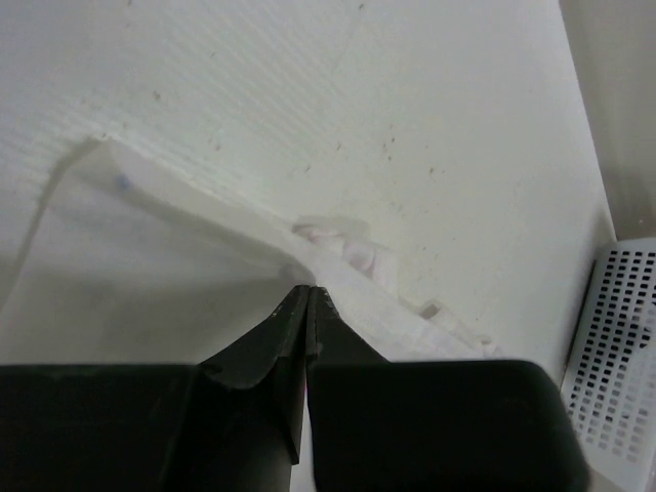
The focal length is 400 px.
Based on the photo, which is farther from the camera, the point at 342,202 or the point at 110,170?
the point at 342,202

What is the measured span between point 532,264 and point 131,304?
35.4 cm

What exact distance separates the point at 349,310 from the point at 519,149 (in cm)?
21.1

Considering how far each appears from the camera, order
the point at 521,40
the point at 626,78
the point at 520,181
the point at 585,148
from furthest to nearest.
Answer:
the point at 585,148
the point at 626,78
the point at 520,181
the point at 521,40

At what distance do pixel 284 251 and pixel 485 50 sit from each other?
0.190 metres

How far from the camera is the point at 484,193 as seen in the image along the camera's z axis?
0.898 ft

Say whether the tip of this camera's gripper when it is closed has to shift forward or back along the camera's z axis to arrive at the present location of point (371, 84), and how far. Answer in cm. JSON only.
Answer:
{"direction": "forward", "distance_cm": 2.8}

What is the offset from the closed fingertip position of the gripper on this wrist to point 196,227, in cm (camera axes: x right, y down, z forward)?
(-3.6, -2.5, -1.9)

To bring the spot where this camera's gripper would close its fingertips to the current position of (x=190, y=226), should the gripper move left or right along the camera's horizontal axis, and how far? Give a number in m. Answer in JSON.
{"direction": "left", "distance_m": 0.037}

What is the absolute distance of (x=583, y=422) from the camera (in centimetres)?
48.1

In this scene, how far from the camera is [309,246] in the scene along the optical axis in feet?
0.534

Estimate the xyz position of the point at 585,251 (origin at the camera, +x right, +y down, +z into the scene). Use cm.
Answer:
(33.8, 0.0, 50.4)

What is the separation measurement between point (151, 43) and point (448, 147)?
0.171 metres

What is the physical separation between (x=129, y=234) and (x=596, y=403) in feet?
1.860

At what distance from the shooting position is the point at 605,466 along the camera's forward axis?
1.486 ft

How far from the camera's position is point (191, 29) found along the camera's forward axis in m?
0.119

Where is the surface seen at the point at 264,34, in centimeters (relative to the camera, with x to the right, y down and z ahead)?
(-1.9, -7.5, 13.6)

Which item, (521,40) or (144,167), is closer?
(144,167)

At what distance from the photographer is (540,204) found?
0.357 meters

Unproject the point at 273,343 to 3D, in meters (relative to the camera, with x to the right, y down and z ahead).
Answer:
(-0.010, 0.020, 0.089)

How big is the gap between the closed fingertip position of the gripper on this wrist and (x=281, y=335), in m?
0.056

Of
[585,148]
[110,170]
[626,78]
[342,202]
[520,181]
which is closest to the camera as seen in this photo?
[110,170]

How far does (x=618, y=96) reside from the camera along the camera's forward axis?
402 mm

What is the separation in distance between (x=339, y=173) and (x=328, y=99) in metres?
0.030

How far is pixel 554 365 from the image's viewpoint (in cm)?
48.0

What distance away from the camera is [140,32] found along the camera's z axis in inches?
4.30

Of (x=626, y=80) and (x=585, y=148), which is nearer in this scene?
(x=626, y=80)
